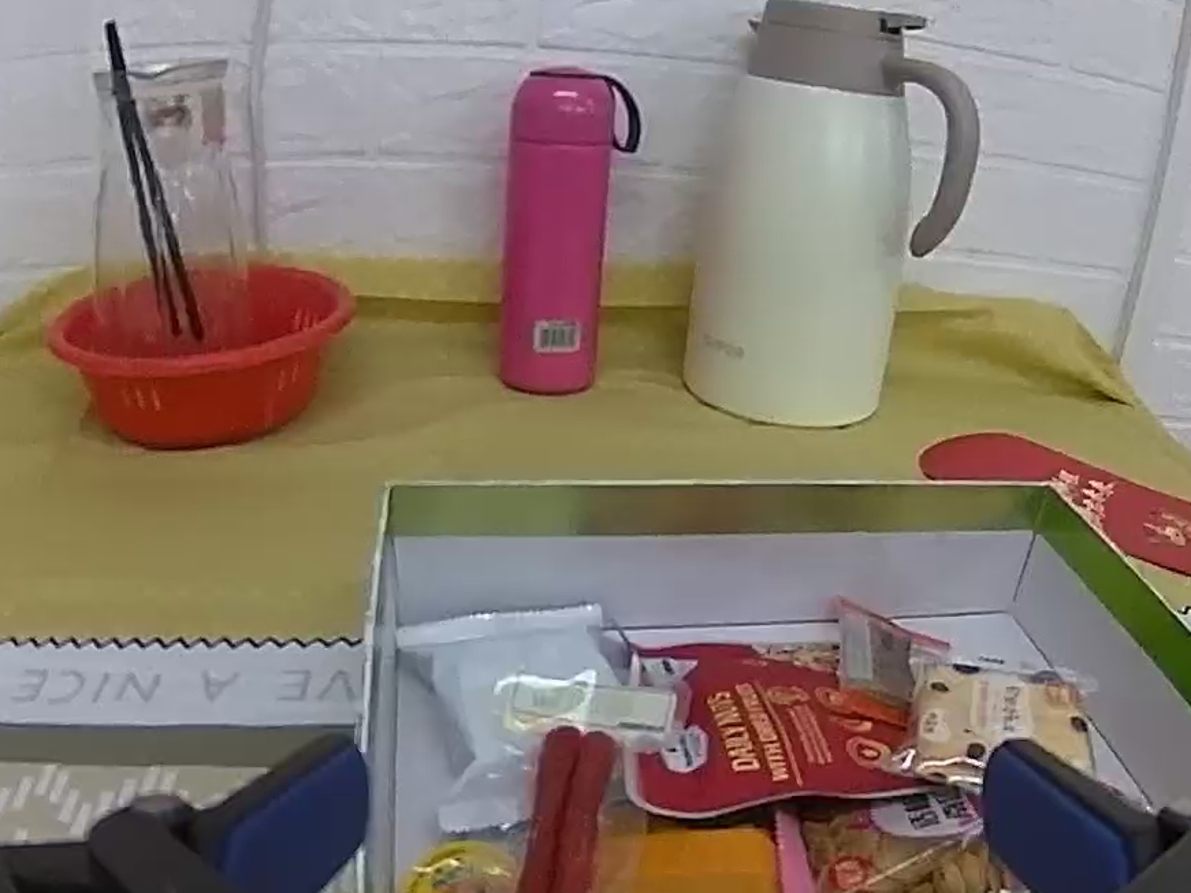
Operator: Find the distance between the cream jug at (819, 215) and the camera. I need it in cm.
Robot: ~57.5 centimeters
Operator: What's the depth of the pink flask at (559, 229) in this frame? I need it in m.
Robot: ~0.590 meters
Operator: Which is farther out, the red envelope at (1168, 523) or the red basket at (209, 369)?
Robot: the red envelope
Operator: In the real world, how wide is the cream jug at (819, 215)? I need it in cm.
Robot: ~14.7 centimeters
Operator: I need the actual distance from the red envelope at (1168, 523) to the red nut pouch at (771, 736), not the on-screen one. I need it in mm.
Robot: ~356 millimeters
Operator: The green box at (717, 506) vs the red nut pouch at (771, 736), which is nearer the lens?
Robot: the red nut pouch
